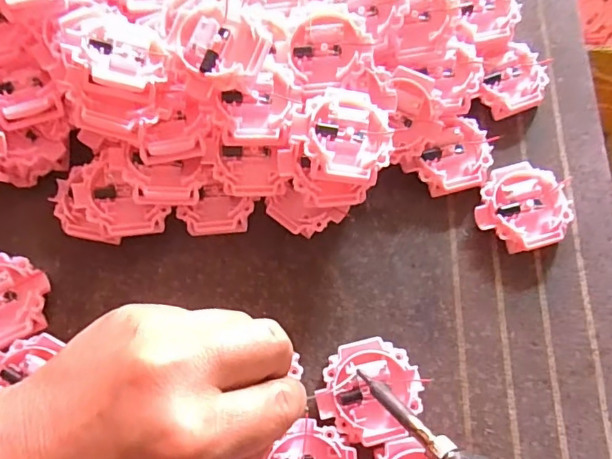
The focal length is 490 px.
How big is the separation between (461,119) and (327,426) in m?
0.201

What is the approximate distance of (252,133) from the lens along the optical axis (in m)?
0.269

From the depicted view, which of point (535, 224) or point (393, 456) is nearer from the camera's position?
point (393, 456)

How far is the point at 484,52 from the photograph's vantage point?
13.05 inches

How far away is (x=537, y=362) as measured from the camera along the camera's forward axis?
26.8cm

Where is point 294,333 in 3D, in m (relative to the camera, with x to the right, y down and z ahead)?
(-0.007, 0.060, 0.278)

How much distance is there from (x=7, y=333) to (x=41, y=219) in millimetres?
78

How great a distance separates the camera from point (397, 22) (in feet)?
0.960

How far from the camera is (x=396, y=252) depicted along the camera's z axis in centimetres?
29.6

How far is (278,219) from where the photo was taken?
29.3 centimetres

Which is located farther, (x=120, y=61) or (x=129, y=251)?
(x=129, y=251)

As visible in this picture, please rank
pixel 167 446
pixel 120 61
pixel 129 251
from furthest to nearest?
1. pixel 129 251
2. pixel 120 61
3. pixel 167 446

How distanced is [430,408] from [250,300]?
11.8cm

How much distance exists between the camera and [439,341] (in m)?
0.274

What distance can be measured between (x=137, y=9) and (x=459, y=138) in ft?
0.732

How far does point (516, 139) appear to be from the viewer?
32.3 centimetres

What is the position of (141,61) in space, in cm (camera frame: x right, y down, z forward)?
(-8.8, -9.0, 27.4)

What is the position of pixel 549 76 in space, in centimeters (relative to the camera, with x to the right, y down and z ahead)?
(16.4, -10.2, 33.7)

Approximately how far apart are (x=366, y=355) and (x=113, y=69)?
202 millimetres

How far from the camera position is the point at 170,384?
16.1 centimetres

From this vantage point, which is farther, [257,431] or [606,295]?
[606,295]

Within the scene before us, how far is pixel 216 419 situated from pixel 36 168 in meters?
0.221

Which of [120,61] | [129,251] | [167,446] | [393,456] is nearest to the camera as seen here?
[167,446]
